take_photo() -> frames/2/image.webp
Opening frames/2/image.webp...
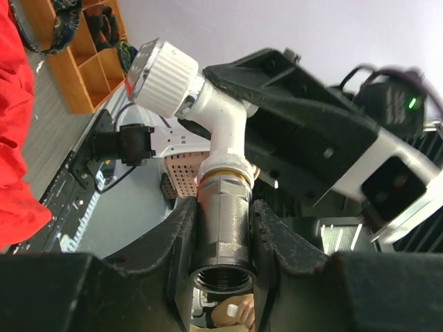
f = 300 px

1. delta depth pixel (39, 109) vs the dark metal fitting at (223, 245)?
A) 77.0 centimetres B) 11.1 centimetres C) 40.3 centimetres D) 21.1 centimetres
C) 40.3 centimetres
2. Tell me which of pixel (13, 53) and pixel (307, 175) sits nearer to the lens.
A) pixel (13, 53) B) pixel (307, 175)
B) pixel (307, 175)
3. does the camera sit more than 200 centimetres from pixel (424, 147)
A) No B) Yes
B) Yes
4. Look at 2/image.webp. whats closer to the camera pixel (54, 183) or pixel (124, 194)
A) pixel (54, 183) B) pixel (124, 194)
A) pixel (54, 183)
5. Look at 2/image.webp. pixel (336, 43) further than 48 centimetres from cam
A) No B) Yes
B) Yes
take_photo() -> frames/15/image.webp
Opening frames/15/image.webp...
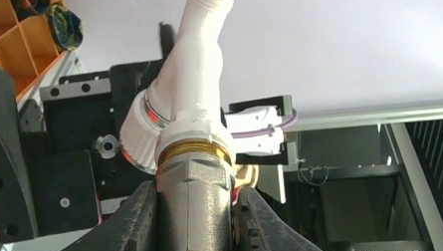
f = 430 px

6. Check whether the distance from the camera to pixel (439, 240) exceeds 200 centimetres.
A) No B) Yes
B) Yes
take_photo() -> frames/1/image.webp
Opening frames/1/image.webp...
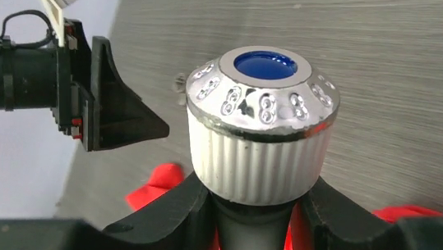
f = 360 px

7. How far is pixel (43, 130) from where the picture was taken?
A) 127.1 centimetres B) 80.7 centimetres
B) 80.7 centimetres
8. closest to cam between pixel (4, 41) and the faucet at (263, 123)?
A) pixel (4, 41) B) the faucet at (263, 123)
B) the faucet at (263, 123)
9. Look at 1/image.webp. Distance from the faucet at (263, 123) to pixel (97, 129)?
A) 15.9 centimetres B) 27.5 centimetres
B) 27.5 centimetres
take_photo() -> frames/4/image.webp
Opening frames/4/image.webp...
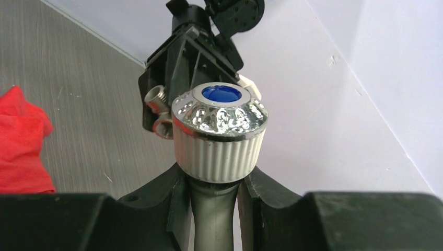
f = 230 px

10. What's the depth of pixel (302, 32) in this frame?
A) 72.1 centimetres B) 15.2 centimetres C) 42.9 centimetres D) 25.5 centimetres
A) 72.1 centimetres
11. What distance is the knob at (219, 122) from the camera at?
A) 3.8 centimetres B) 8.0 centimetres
B) 8.0 centimetres
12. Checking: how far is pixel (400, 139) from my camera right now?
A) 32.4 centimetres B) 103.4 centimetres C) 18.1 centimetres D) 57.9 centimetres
D) 57.9 centimetres
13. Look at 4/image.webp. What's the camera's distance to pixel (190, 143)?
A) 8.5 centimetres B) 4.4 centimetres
A) 8.5 centimetres
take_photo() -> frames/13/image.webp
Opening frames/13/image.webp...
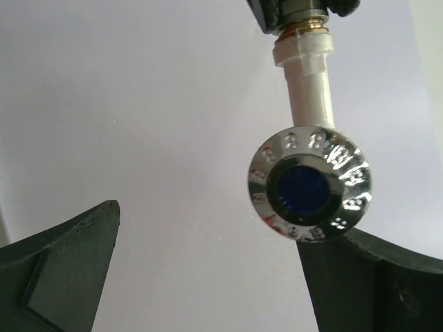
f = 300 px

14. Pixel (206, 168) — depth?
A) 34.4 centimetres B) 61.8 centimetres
B) 61.8 centimetres
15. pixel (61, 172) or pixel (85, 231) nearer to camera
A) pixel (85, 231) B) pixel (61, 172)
A) pixel (85, 231)
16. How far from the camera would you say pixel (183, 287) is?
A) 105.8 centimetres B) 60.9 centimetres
B) 60.9 centimetres
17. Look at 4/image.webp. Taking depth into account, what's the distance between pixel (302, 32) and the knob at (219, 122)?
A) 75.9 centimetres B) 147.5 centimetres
A) 75.9 centimetres
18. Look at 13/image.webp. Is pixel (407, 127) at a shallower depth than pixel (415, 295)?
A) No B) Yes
A) No
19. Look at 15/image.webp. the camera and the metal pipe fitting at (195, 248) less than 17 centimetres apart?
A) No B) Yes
B) Yes
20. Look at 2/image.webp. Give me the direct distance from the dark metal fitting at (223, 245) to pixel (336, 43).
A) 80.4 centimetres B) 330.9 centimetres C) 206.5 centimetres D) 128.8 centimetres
A) 80.4 centimetres
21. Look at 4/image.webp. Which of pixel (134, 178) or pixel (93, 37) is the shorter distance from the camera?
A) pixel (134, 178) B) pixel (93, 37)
A) pixel (134, 178)
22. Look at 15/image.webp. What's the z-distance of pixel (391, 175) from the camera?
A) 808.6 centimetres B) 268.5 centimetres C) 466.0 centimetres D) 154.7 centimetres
C) 466.0 centimetres
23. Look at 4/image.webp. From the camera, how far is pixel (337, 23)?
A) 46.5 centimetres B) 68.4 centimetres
B) 68.4 centimetres
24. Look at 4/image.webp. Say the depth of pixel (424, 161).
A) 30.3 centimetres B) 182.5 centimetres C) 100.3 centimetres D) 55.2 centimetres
D) 55.2 centimetres
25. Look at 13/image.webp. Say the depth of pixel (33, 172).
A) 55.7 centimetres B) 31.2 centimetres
A) 55.7 centimetres
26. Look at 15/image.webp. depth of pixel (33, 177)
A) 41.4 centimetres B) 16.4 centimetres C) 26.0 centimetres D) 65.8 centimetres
C) 26.0 centimetres
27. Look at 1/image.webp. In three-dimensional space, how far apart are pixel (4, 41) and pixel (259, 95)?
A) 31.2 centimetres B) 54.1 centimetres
A) 31.2 centimetres
